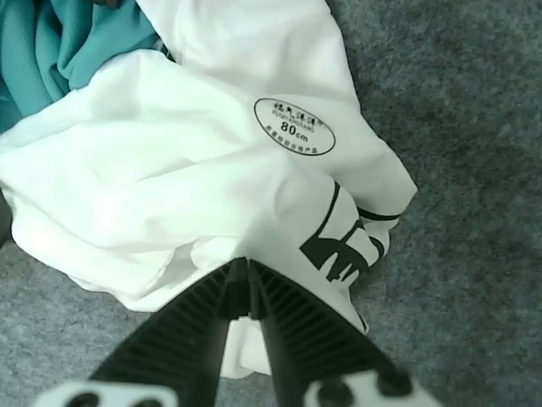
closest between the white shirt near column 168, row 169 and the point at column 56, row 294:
The white shirt near column 168, row 169.
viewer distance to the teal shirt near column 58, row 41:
14 centimetres.
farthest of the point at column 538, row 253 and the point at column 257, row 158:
The point at column 538, row 253.
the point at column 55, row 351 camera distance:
22 centimetres.
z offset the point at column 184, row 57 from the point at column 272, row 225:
3 centimetres.
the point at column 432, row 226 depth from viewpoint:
21 centimetres.
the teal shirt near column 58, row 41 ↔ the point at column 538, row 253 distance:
25 centimetres.
